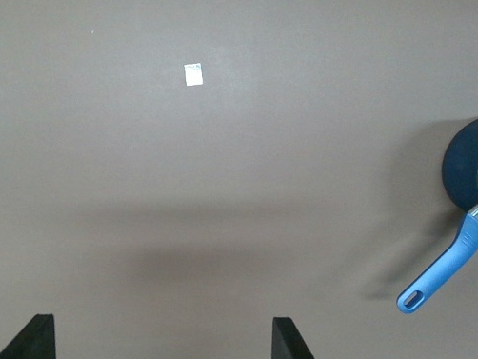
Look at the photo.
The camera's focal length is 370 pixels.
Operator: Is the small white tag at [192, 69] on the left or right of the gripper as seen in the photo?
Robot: right
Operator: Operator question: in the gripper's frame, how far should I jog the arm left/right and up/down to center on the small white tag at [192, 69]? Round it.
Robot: 0.02 m to the right and 0.20 m up
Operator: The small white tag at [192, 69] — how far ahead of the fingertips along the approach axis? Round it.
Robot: approximately 0.40 m
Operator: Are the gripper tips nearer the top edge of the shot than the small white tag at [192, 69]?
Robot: no
